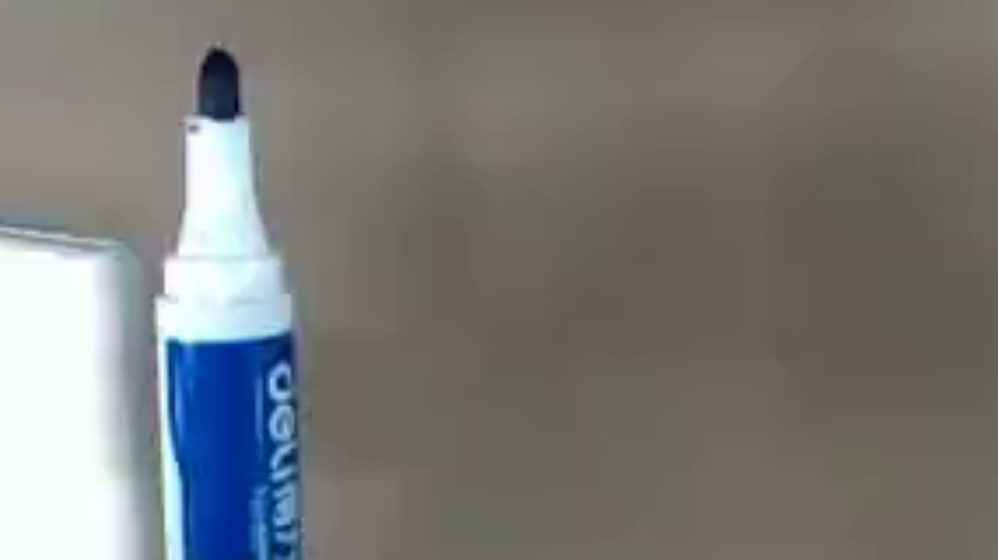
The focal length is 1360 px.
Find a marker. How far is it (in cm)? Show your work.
Pixel: (222, 313)
Endpoints: (167, 524), (300, 519)
Apparent size = sqrt((300 - 167)**2 + (524 - 519)**2) = 133 px
Physical size ~ 1.4 cm
Distance from the camera = focal length * physical size / apparent size = 1360 * 1.4 / 133 = 14.3 cm
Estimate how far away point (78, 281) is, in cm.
26.1
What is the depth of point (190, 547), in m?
0.140
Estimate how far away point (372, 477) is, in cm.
25.7
